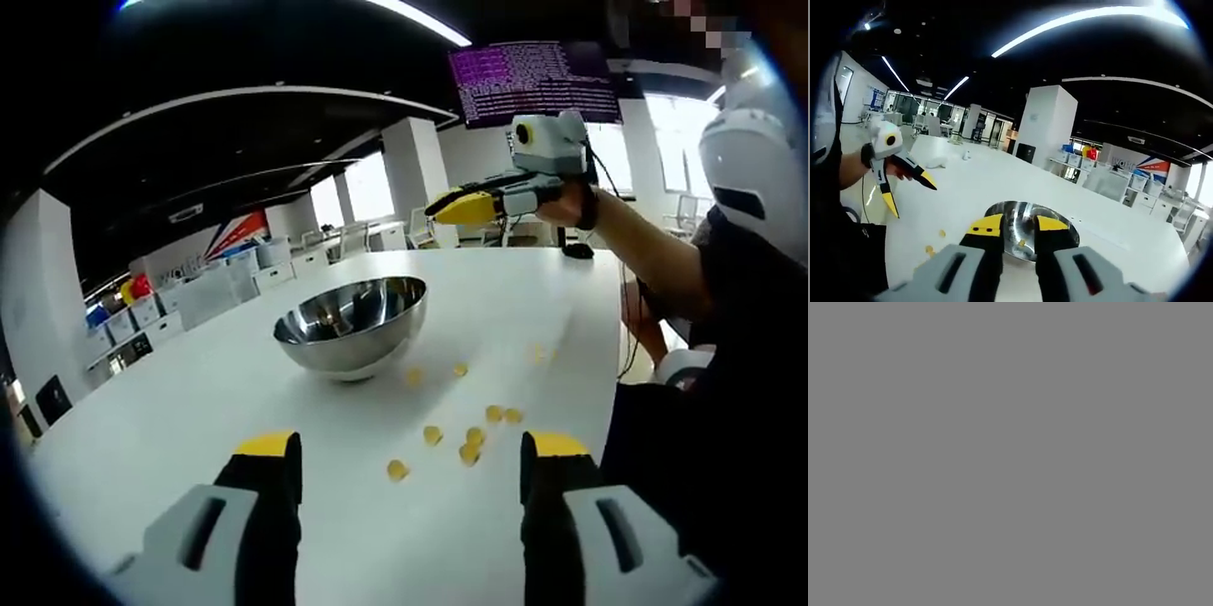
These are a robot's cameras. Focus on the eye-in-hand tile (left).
- Next: depth of the spot at pixel <486, 167> minus depth of the spot at pixel <527, 422>. [centimetres]
- 391.2 centimeters
- Camera-to-spot at pixel <270, 303> range? [centimetres]
- 83.9 centimeters
- Depth reading at the QQ candies seen at <469, 450>? [centimetres]
- 19.2 centimeters
- From this vantage point, how far off is the spot at pixel <476, 391>? [centimetres]
- 26.1 centimeters
- distance camera the spot at pixel <296, 236>
[centimetres]
- 631.3 centimeters
- The spot at pixel <286, 192> or the spot at pixel <246, 394>: which one is farther away from the camera?
- The spot at pixel <286, 192>
